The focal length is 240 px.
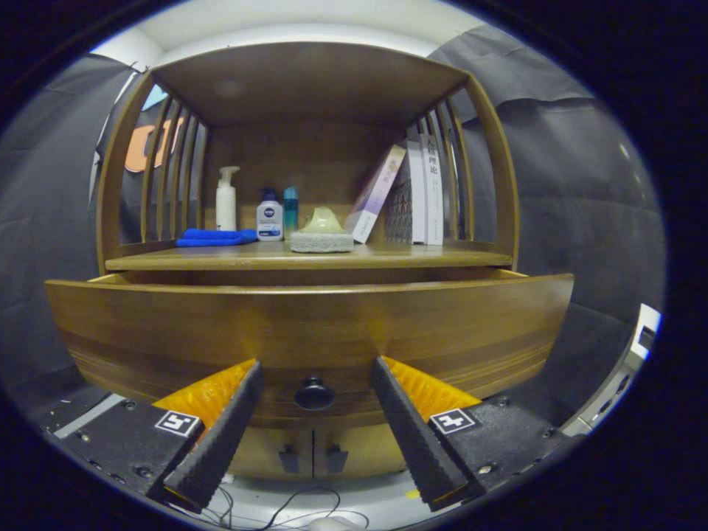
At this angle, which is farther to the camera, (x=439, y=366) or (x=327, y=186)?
(x=327, y=186)

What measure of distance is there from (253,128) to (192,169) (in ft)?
0.656

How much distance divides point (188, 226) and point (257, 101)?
35.7 cm

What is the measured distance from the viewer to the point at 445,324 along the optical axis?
0.503 ft

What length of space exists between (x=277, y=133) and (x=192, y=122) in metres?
0.226

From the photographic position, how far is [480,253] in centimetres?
31.3

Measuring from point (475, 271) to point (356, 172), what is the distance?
1.339 feet

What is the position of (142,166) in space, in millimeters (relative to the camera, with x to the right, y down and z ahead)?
(-831, -483, 581)

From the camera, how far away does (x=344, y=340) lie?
141 millimetres

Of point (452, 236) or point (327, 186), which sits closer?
point (452, 236)

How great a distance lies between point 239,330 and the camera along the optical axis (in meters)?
0.127

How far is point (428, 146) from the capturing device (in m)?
0.409

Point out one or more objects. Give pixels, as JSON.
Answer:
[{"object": "partly open drawer", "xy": [311, 324]}, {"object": "small round knob", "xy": [314, 393]}]

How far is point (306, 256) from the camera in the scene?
9.23 inches

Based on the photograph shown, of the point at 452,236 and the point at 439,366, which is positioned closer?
the point at 439,366

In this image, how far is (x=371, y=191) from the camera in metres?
0.420

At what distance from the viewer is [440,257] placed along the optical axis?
26.5cm

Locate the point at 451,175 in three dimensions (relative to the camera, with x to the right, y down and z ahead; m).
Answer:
(0.191, -0.193, 0.392)
